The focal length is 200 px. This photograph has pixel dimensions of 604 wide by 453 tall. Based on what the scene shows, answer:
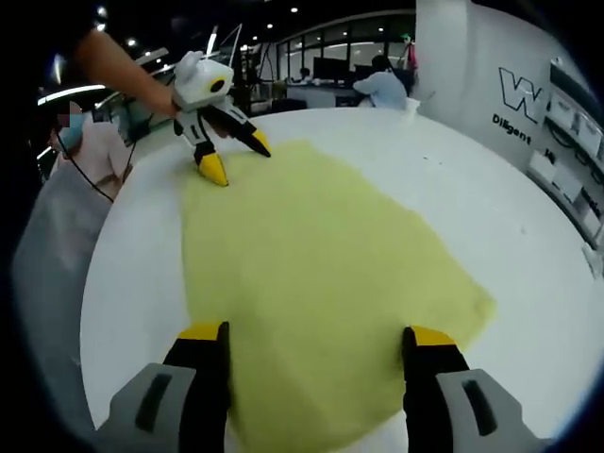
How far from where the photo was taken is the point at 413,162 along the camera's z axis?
300mm

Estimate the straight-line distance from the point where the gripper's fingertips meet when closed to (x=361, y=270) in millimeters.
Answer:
40

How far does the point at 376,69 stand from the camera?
1440mm

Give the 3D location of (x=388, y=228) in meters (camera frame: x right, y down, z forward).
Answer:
(0.068, -0.006, 0.171)

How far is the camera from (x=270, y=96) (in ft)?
12.52

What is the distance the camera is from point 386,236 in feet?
0.54

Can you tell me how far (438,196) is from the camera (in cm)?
22.9

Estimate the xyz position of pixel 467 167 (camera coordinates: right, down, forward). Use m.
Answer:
(0.341, -0.151, 0.324)

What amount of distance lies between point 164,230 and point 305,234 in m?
0.16

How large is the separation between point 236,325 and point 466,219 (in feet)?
0.88

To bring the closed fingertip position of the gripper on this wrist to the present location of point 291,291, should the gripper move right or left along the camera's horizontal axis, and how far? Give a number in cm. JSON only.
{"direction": "left", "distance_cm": 2.6}

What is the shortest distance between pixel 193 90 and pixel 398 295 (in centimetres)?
31.7

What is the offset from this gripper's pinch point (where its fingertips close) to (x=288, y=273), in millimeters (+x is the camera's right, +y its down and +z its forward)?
(-28, -29, 10)

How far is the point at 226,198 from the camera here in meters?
0.21

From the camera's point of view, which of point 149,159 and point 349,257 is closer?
point 349,257

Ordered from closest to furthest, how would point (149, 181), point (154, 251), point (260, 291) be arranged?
point (260, 291), point (154, 251), point (149, 181)

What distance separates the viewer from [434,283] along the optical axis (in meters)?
0.13

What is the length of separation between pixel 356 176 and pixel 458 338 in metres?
0.21

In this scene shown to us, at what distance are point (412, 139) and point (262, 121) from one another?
0.41 meters

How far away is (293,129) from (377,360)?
0.45m

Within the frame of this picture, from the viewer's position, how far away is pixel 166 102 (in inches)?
6.79

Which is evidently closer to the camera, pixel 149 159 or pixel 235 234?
pixel 235 234

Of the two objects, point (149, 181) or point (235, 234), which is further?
point (149, 181)

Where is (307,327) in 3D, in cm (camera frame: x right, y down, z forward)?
(-0.3, 5.5, 11.0)

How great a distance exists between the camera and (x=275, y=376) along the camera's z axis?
89 mm

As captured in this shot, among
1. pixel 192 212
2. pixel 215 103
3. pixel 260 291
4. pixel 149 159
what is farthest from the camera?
pixel 149 159

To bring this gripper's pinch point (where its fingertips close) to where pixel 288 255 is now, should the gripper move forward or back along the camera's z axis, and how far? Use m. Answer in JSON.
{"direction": "forward", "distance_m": 0.021}
